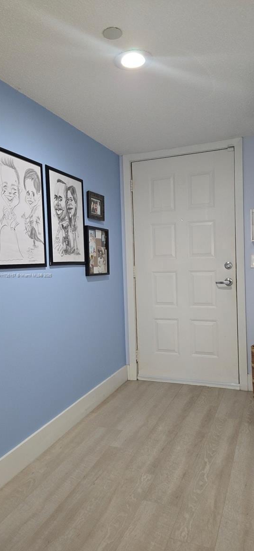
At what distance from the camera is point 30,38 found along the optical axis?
5.77 feet

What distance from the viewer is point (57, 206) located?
2624mm

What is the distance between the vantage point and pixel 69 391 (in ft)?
9.01

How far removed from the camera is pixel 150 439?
250 centimetres

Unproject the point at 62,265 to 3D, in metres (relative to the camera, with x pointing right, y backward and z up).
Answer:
(-0.46, -2.68, 0.07)

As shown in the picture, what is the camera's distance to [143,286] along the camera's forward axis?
3.74 m

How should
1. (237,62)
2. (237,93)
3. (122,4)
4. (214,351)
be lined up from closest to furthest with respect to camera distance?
1. (122,4)
2. (237,62)
3. (237,93)
4. (214,351)

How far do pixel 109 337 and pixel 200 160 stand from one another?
183 cm

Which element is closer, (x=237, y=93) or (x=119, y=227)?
(x=237, y=93)

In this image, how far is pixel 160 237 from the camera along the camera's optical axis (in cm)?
363

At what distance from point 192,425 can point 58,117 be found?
94.3 inches

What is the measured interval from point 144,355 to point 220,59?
265cm

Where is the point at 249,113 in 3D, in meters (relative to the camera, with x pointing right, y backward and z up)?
(0.90, -2.76, 1.19)

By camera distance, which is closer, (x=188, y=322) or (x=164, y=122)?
(x=164, y=122)

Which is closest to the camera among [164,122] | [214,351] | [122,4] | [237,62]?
[122,4]

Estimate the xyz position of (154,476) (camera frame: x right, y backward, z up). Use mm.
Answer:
(152, -2086, -1117)

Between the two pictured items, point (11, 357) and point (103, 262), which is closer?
point (11, 357)

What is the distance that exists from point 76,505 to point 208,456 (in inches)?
33.3

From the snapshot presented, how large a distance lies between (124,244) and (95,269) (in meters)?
0.71

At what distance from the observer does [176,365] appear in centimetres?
364

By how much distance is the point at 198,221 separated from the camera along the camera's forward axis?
348 centimetres

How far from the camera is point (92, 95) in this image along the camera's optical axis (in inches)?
93.0

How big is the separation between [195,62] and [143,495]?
229 centimetres
